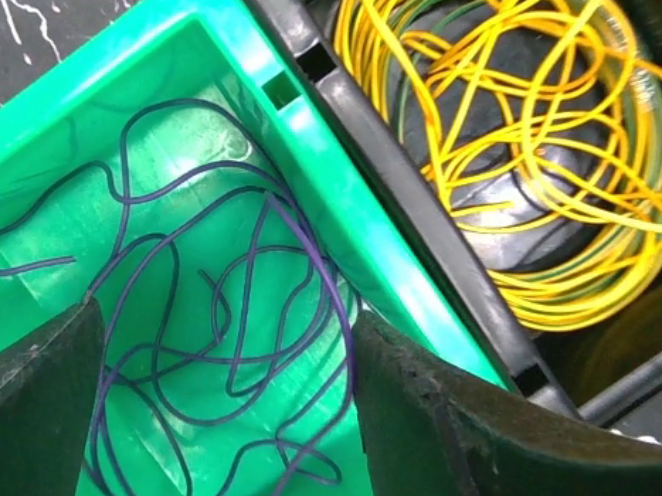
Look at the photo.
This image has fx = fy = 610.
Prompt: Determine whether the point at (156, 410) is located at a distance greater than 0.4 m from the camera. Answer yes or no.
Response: no

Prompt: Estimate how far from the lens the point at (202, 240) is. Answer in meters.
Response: approx. 0.215 m

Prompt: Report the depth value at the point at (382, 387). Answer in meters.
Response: approx. 0.119 m

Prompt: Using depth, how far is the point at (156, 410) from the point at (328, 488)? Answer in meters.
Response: approx. 0.068 m

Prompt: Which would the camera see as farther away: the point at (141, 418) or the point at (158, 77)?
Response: the point at (141, 418)

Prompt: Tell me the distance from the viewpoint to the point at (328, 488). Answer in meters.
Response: approx. 0.224 m

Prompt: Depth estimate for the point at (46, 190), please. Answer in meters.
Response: approx. 0.196 m

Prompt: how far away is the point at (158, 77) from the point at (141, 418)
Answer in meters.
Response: approx. 0.126 m

